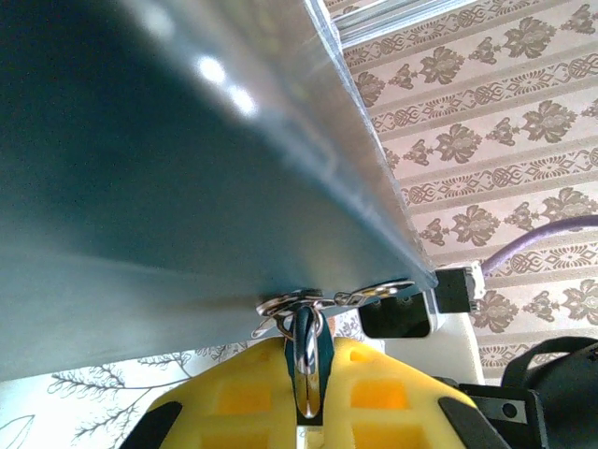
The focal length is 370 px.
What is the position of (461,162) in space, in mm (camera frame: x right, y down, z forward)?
(269, -106, 613)

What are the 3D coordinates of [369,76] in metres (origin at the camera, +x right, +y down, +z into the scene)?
(0.125, -0.277, 0.675)

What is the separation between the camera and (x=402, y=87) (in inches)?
25.71

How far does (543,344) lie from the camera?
0.787 feet

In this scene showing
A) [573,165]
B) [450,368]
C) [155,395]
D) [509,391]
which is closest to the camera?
[155,395]

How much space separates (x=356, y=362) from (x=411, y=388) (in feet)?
0.046

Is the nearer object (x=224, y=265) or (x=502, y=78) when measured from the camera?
(x=224, y=265)

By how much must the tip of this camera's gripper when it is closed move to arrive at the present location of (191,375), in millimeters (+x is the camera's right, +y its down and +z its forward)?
(-47, 27, 55)

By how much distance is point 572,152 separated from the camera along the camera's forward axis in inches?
21.86

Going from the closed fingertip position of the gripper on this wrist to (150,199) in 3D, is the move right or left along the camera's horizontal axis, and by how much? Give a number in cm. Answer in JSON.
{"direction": "left", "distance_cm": 2.0}

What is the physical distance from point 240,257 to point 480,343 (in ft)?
2.077

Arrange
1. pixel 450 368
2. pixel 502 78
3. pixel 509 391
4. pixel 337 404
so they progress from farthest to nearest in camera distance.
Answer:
pixel 502 78 > pixel 450 368 > pixel 509 391 > pixel 337 404

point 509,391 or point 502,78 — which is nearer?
point 509,391

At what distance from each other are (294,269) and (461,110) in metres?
0.640

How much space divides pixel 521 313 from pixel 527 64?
15.78 inches

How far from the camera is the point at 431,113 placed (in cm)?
63.4

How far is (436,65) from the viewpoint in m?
0.633

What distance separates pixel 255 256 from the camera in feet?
0.211

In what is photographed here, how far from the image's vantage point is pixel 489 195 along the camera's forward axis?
595 mm

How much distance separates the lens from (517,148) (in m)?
0.583

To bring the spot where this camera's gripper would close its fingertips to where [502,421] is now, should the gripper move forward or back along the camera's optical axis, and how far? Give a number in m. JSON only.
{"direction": "forward", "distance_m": 0.068}

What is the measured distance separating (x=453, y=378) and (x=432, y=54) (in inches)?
23.88

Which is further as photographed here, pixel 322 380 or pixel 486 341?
pixel 486 341

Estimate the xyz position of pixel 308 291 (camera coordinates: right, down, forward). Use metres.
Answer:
(0.002, 0.016, 0.087)

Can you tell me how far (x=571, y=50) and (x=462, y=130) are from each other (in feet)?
0.625

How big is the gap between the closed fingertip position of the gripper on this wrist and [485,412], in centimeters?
12.2

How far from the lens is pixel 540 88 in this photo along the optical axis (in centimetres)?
57.4
